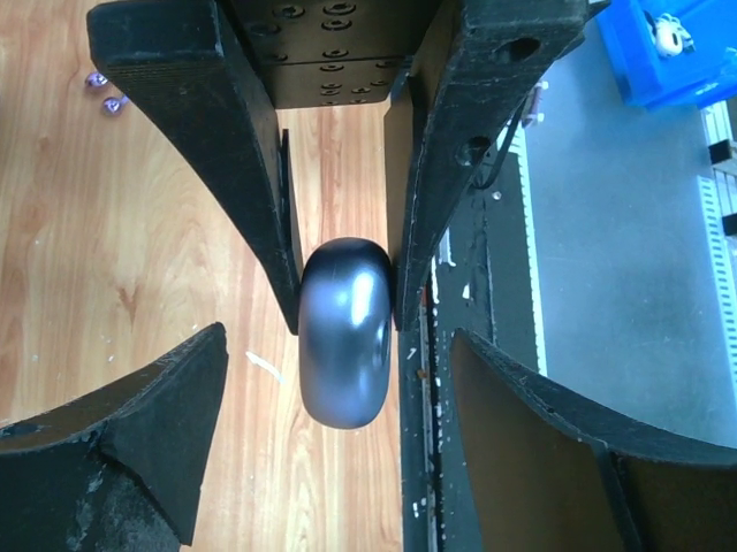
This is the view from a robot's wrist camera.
Q1. Which one is farther, camera-wise: the surface at [667, 234] or the surface at [133, 352]?
A1. Of the two, the surface at [667, 234] and the surface at [133, 352], the farther is the surface at [667, 234].

Q2. How much distance separates the camera from the surface at [214, 192]?
A2. From the look of it, the surface at [214, 192] is 12.1 centimetres from the camera.

Q3. Please report the distance between the lens and the surface at [418, 451].
A3. Along the camera's viewing axis, the surface at [418, 451] is 40.0 centimetres out.

